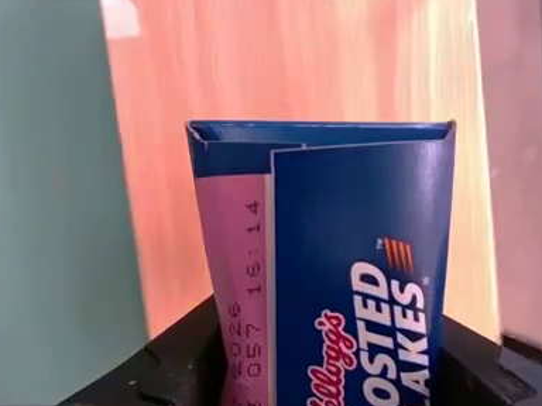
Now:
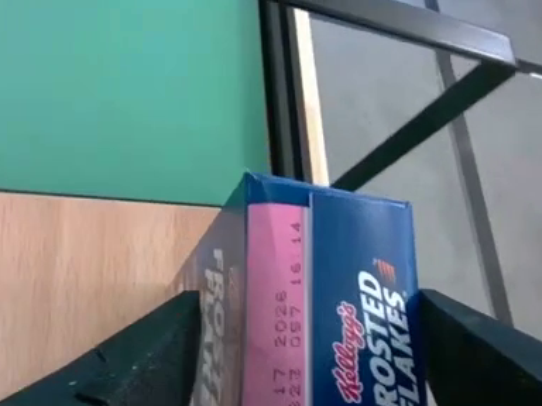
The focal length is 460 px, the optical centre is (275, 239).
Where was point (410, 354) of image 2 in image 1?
moved
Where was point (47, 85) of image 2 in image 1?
out of view
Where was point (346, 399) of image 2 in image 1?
moved
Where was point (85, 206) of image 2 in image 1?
out of view
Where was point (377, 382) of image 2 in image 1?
moved
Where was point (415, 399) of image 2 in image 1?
moved
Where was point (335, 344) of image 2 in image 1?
moved
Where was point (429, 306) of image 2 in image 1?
on the gripper
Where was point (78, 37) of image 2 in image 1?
out of view
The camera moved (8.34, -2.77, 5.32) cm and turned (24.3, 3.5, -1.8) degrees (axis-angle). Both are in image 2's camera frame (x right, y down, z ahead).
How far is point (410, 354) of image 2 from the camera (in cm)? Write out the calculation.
Same point in image 1: it moved, so can't triangulate
Estimated depth ≈ 9.4 cm
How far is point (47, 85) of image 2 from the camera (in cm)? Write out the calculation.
Same point in image 1: out of view, so can't triangulate
Estimated depth ≈ 26.7 cm
